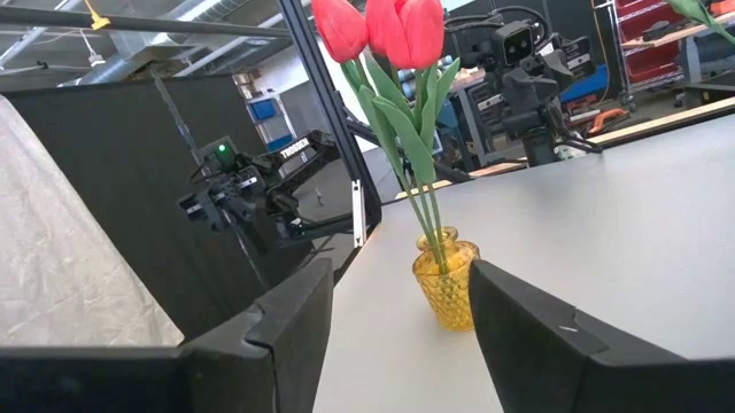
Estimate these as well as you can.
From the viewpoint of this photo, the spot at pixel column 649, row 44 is 280.7 centimetres away.
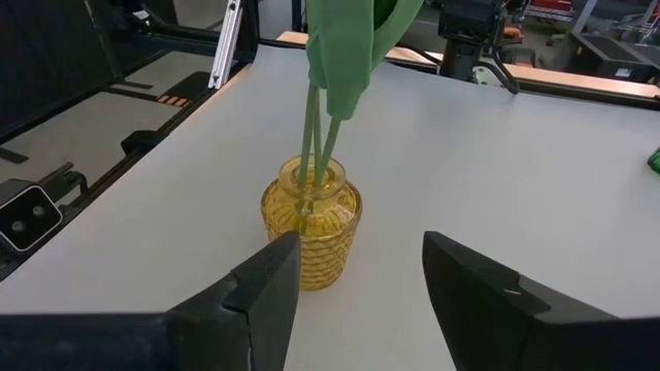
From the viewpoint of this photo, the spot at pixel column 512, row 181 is 38.6 centimetres away.
